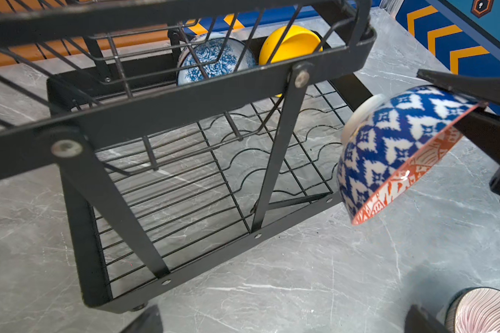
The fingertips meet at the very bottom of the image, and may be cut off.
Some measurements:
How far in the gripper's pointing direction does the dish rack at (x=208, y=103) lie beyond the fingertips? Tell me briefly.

4.6 cm along the approach axis.

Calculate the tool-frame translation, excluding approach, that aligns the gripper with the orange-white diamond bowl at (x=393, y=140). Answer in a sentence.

Translate 6.4 cm right and 4.1 cm up.

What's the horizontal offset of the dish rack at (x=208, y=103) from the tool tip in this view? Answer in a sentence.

It comes to 3.1 cm left.

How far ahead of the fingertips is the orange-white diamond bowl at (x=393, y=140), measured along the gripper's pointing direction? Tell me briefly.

7.5 cm ahead.

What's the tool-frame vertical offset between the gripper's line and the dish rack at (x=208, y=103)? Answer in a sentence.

It's 6.6 cm up.

